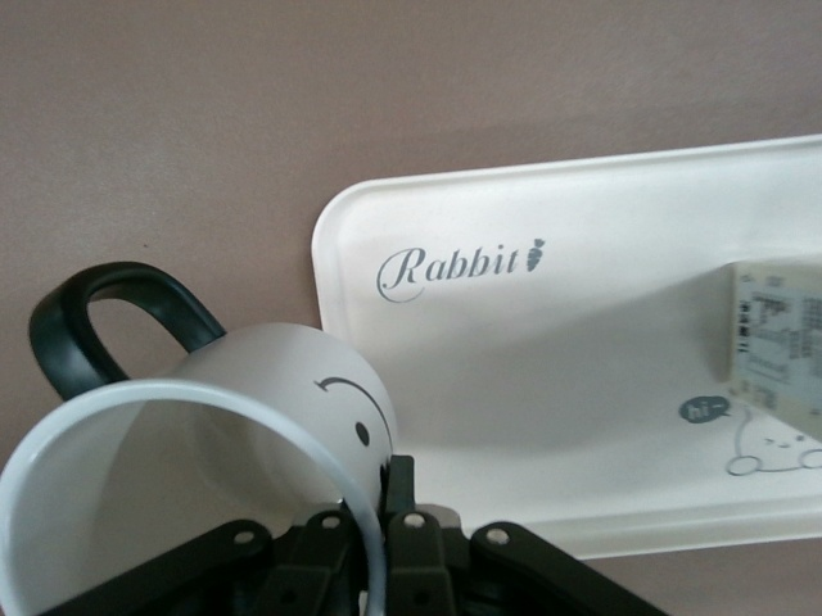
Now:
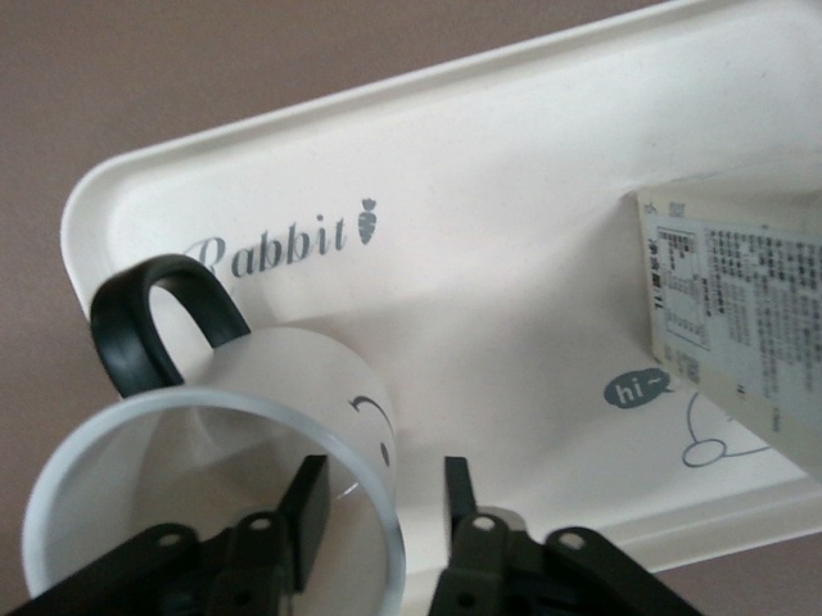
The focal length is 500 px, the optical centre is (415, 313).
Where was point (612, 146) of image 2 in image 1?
[723, 229]
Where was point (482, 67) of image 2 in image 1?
[644, 159]
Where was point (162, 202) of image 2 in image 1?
[386, 216]
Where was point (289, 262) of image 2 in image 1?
[470, 275]
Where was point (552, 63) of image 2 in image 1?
[694, 163]
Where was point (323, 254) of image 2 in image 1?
[496, 274]
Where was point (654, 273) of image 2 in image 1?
[742, 326]
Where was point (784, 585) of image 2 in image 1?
[784, 576]
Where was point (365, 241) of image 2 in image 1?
[530, 269]
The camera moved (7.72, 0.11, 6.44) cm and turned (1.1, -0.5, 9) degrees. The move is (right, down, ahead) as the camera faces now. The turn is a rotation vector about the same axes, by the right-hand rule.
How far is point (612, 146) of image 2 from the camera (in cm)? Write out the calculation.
Same point in image 1: (723, 229)
Lens distortion: small
Corrected for the turn = (723, 229) rotated by (-1.1, 0.5, -9) degrees = (712, 191)
Parallax in x = 712 - 612 = 100 px
Pixels from centre = 712 - 415 = 297 px
Depth = (focal length * move right - pixels from centre * move ahead) / parallax = (500 * 7.72 - 297 * 6.44) / 100 = (3860 - 1912.68) / 100 = 1947.32 / 100 = 19.5 cm
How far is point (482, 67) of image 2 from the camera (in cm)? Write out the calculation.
Same point in image 1: (644, 159)
Lens distortion: small
Corrected for the turn = (644, 159) rotated by (-1.1, 0.5, -9) degrees = (622, 135)
Parallax in x = 622 - 482 = 140 px
Pixels from centre = 622 - 415 = 207 px
Depth = (focal length * move right - pixels from centre * move ahead) / parallax = (500 * 7.72 - 207 * 6.44) / 140 = (3860 - 1333.08) / 140 = 2526.92 / 140 = 18.0 cm
